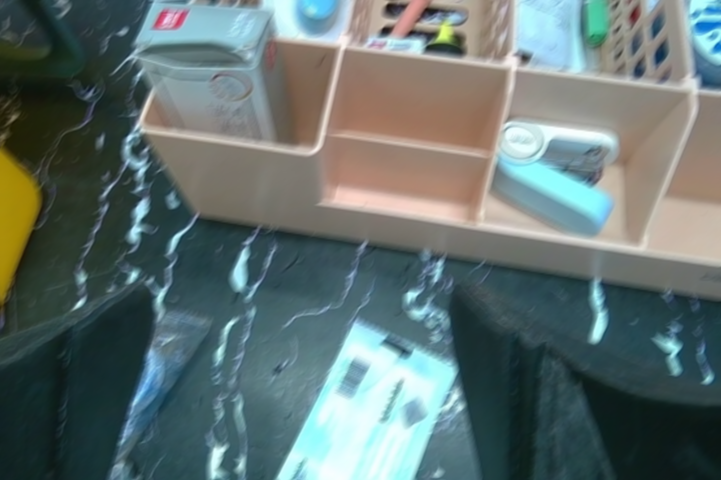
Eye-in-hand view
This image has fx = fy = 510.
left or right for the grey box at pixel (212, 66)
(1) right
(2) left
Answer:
(2)
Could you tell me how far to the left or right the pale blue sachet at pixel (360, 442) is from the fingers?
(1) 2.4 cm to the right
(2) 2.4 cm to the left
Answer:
(1)
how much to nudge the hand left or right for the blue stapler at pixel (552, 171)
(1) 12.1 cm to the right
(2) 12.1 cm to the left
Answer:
(1)
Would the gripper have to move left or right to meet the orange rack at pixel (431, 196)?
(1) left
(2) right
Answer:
(2)
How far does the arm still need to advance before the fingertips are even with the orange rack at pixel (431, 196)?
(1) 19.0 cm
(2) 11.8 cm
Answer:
(2)
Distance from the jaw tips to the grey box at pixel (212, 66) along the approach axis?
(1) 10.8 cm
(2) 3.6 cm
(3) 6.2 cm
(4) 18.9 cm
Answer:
(1)
